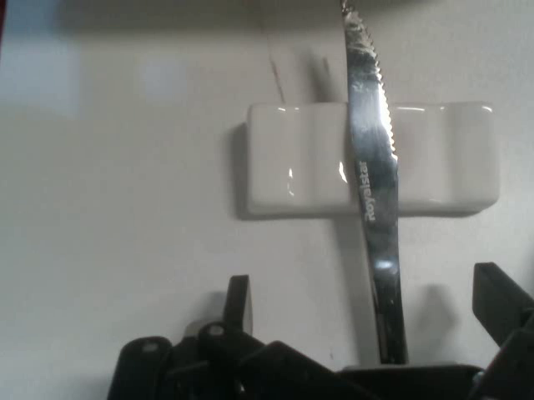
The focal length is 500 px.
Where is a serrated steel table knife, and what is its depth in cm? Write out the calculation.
Pixel: (370, 122)
Endpoints: (357, 184), (397, 178)
Apparent size = √((397 − 357)² + (184 − 178)²) = 40 px
Actual size ≈ 1.6 cm
Depth = focal length × actual size / apparent size = 500 × 1.6 / 40 = 20.0 cm
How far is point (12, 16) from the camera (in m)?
0.24
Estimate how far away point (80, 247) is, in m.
0.21
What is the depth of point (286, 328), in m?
0.20
